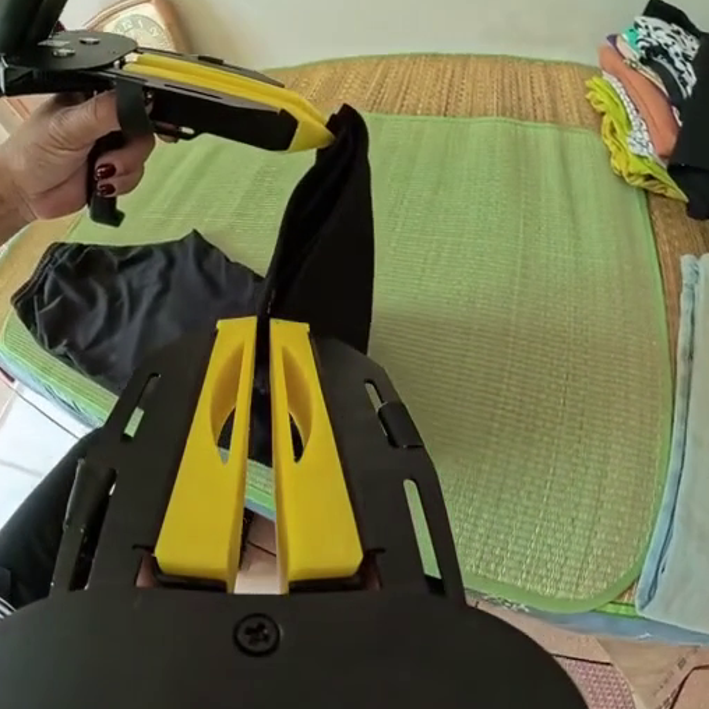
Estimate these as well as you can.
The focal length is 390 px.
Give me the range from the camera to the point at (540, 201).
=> I'd say 45.6 cm.
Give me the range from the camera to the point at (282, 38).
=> I'd say 68.5 cm.
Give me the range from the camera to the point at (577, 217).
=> I'd say 43.6 cm.
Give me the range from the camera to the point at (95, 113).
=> I'd say 13.4 cm.
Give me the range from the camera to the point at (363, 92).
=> I'd say 63.0 cm.
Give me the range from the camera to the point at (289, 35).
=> I'd say 67.8 cm.
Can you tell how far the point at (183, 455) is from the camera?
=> About 7.1 cm.
